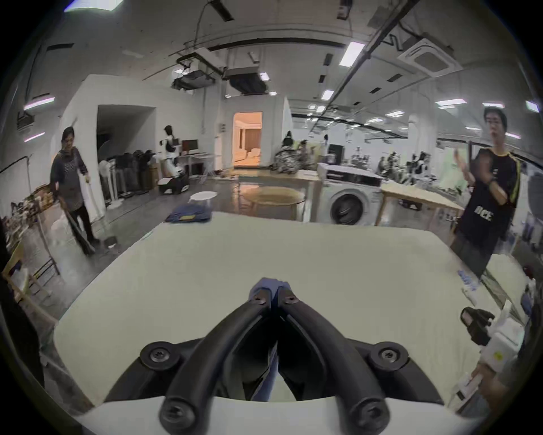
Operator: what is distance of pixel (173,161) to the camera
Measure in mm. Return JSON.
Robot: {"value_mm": 3018}
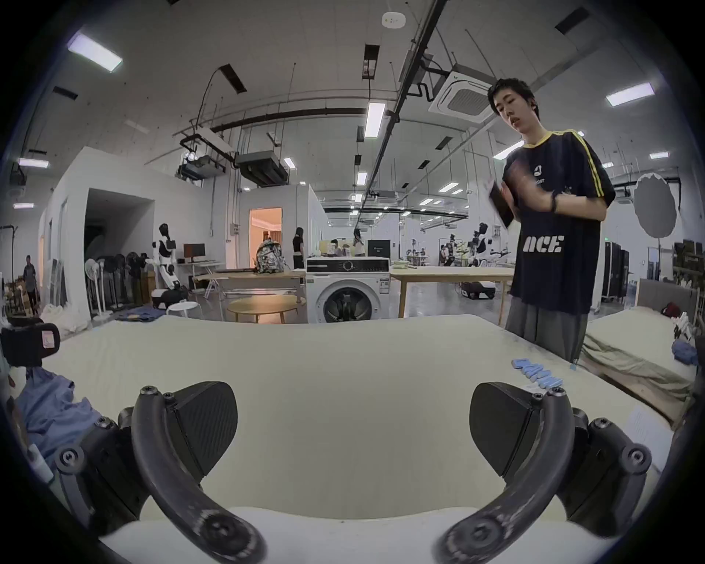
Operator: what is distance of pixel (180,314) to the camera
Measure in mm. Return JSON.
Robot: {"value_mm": 1445}
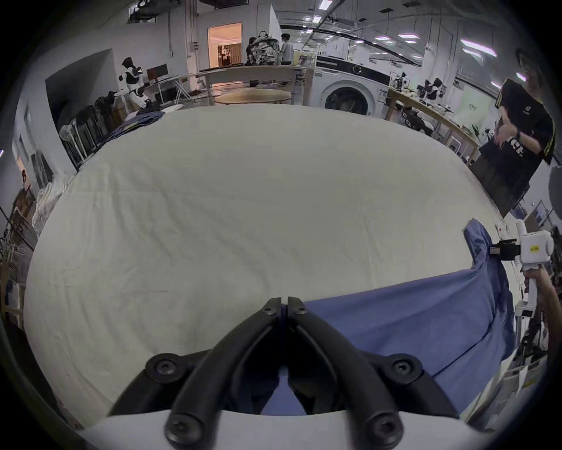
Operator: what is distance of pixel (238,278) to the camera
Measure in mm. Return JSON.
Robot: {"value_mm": 181}
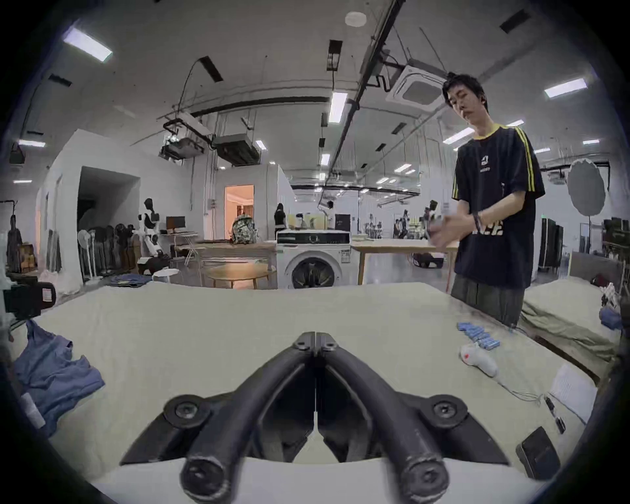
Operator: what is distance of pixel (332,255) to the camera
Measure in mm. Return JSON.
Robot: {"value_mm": 1457}
